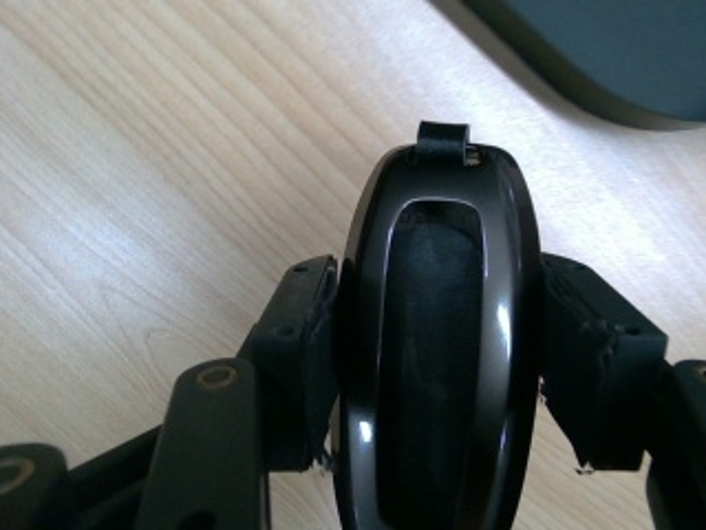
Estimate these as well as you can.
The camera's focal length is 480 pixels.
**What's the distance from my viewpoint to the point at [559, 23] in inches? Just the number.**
7.3

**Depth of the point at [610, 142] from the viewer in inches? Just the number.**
7.5

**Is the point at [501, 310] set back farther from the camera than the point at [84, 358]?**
no

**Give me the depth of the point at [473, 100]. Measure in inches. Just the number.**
7.6

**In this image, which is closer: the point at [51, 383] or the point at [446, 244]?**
point at [446, 244]

